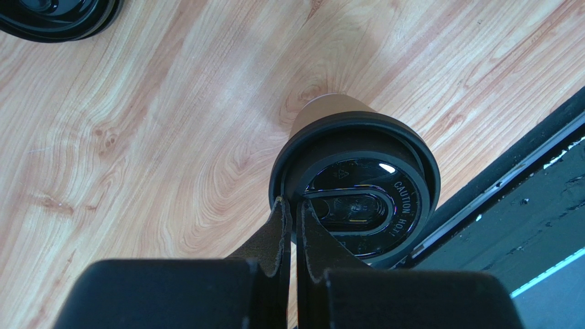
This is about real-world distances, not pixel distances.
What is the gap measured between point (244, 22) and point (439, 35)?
0.138 meters

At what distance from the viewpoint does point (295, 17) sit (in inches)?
7.94

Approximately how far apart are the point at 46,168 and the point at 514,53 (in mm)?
385

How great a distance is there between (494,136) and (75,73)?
0.333 meters

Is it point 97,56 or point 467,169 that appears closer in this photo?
point 97,56

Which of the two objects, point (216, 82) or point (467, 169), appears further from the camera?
point (467, 169)

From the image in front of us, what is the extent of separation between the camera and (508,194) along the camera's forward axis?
10.87 inches

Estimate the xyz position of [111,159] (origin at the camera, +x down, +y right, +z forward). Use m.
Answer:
(-0.007, -0.155, 0.247)

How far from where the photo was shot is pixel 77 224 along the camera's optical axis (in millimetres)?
277

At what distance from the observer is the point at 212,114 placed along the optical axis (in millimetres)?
232

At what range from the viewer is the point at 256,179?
261 millimetres

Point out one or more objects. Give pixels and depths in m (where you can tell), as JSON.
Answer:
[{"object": "loose black lid", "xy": [55, 17], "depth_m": 0.175}, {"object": "brown paper cup", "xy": [328, 109]}]

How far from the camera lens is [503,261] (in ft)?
1.015

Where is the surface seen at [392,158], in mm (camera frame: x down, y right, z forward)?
(-4, 43, 132)

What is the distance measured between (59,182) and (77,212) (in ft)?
0.107

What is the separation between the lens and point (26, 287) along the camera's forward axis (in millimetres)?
314

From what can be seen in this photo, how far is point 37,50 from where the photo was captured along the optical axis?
0.206m

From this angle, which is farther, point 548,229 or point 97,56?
point 548,229
